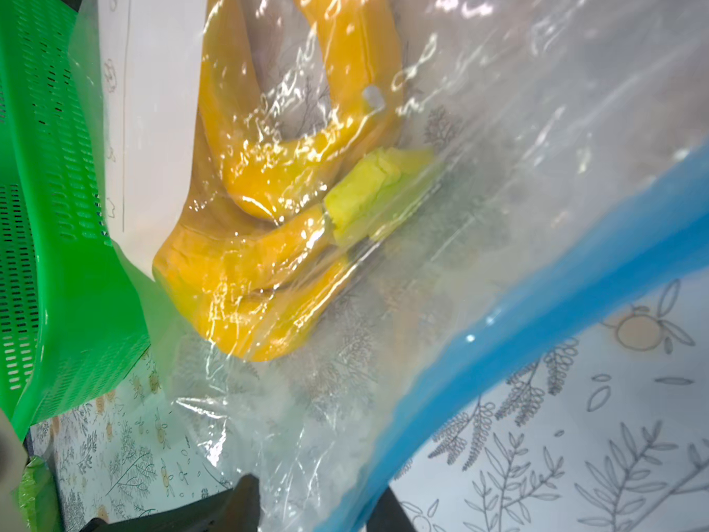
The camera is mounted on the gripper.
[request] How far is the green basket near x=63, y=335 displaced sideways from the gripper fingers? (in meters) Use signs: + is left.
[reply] +0.137
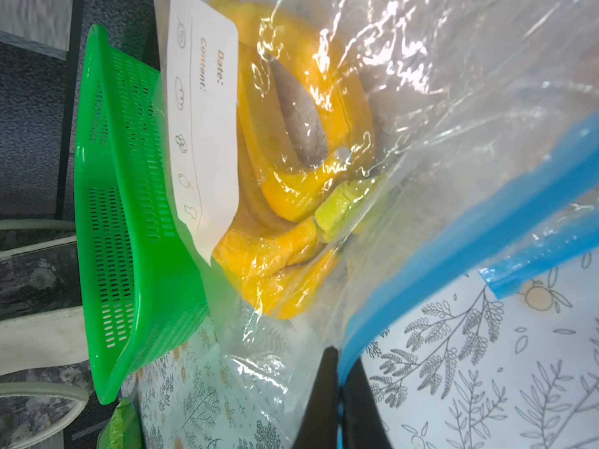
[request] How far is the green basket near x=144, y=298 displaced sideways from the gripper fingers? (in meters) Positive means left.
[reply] +0.142
